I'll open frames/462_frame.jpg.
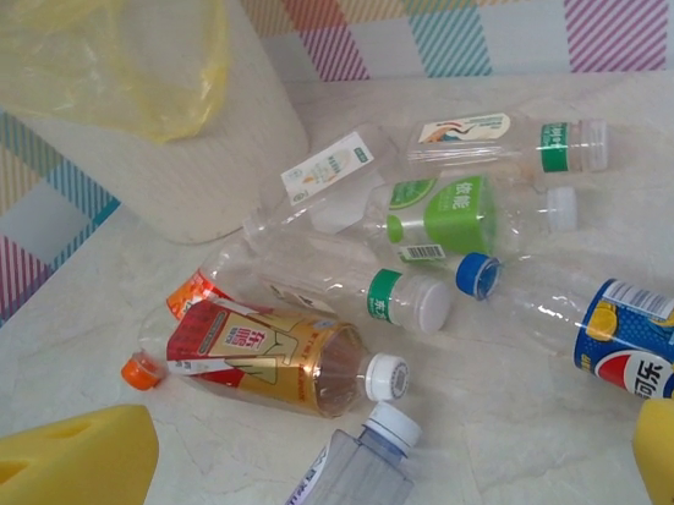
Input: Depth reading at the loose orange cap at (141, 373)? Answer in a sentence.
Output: The picture puts the loose orange cap at (141, 373) at a depth of 16.0 inches.
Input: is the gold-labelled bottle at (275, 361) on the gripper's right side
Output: no
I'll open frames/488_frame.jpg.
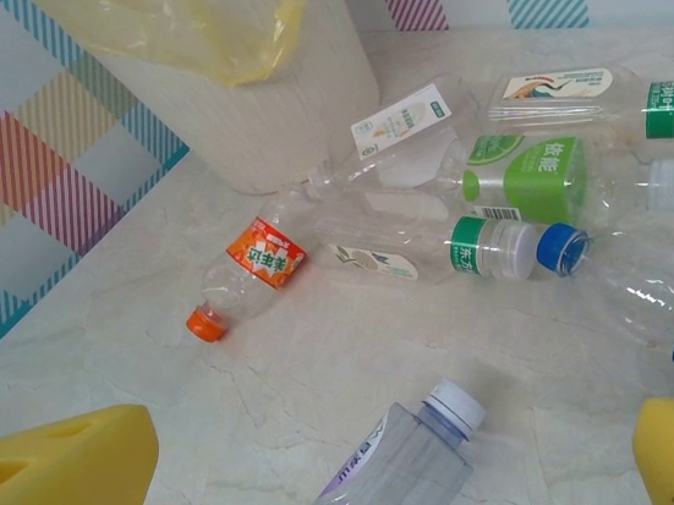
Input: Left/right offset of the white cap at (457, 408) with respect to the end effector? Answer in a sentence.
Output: The side offset from the fingertips to the white cap at (457, 408) works out to 1.4 inches to the right.
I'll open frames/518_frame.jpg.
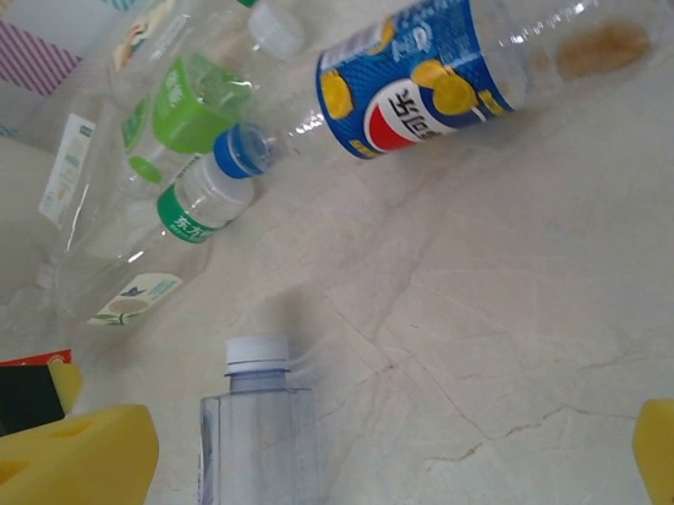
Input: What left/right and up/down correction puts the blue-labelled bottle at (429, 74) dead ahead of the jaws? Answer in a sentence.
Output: The gripper is lined up with the blue-labelled bottle at (429, 74) once it moves 0.6 inches to the right and 2.0 inches up.
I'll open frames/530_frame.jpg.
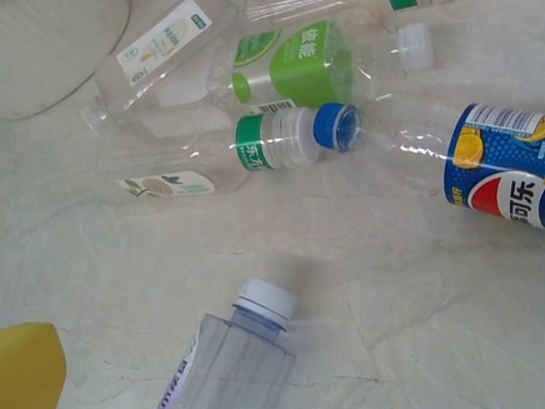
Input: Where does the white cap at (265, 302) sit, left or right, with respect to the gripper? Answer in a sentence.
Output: Compared with the jaws, the white cap at (265, 302) is off to the left.
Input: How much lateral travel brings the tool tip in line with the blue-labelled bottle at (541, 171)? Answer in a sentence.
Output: The left/right displacement of the blue-labelled bottle at (541, 171) relative to the tool tip is 4.3 inches to the right.
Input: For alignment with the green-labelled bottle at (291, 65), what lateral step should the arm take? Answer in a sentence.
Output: Measured sideways from the fingers, the position of the green-labelled bottle at (291, 65) is 0.3 inches to the left.
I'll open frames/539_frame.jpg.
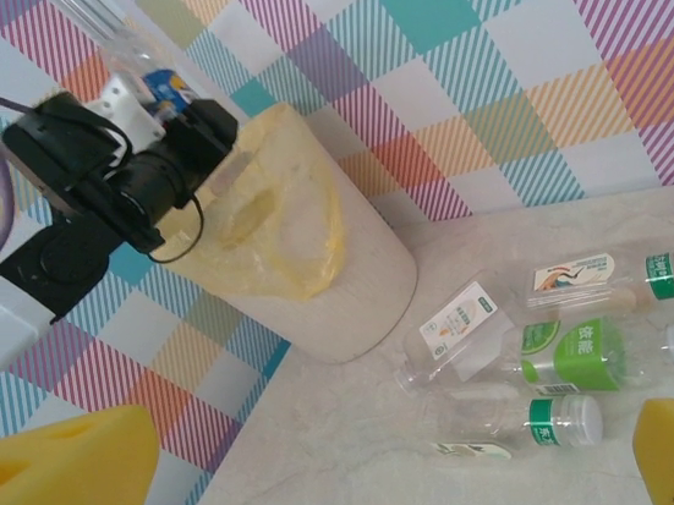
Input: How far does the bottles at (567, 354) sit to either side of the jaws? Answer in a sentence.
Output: The side-to-side move that centers the gripper on the bottles at (567, 354) is 6.0 inches to the right.
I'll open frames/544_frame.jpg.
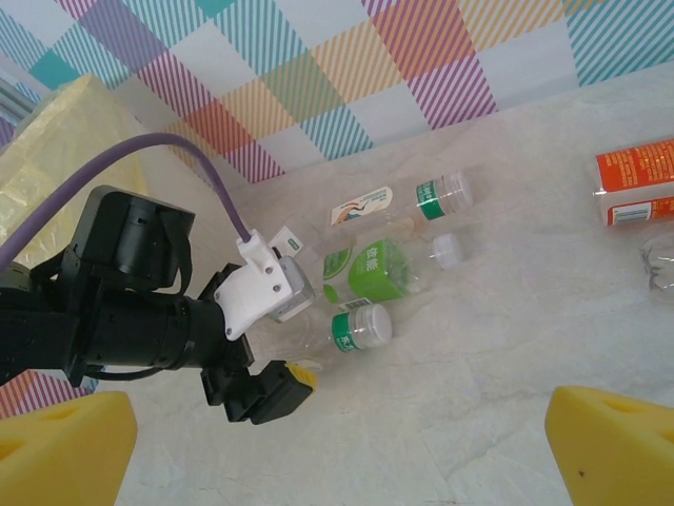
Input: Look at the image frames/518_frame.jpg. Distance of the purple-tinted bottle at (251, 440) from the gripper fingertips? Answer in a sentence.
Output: The straight-line distance between the gripper tips and the purple-tinted bottle at (251, 440) is 6.0 inches.
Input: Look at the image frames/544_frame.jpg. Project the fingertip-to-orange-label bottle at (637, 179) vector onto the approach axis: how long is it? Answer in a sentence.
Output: Along where the gripper points, the separation between its tips and the orange-label bottle at (637, 179) is 8.9 inches.
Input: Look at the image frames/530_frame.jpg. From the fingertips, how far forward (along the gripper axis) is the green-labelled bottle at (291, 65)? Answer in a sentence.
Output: For the fingertips to be even with the green-labelled bottle at (291, 65), the arm must advance 10.3 inches.
